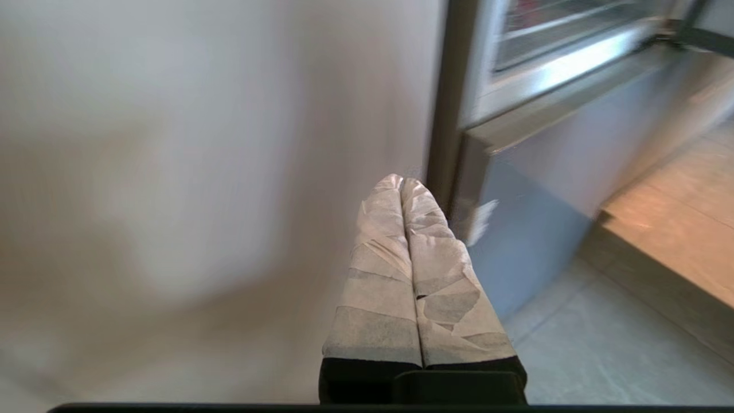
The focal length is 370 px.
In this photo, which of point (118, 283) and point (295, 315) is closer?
point (118, 283)

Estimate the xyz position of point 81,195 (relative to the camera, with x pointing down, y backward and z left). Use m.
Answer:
(-0.013, -0.276, 0.213)

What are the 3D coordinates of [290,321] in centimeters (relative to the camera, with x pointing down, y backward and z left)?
(16.2, -55.5, 11.4)

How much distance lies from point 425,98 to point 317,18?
18.4 centimetres

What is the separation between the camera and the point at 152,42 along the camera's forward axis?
9.56 inches

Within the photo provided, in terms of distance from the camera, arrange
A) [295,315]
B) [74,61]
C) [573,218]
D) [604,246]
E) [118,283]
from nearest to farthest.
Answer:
[74,61] < [118,283] < [295,315] < [573,218] < [604,246]

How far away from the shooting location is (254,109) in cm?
31.0

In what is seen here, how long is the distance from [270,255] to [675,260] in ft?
4.846

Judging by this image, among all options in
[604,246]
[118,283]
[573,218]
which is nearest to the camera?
[118,283]

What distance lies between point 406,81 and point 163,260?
308 mm

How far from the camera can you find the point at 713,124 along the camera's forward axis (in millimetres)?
1713

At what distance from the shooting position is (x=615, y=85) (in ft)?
1.994

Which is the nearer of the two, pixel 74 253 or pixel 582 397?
pixel 74 253

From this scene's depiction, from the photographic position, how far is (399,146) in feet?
1.538

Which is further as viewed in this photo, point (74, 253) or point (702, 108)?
point (702, 108)

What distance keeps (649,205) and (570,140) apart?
3.885ft

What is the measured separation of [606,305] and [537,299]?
0.704 ft

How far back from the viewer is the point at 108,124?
0.258m

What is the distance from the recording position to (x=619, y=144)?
30.83 inches

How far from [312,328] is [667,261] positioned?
4.359 ft

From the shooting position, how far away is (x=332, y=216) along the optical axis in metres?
0.460

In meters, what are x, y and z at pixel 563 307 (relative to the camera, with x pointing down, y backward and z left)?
(0.304, -1.187, -0.631)

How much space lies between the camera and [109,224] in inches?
11.87
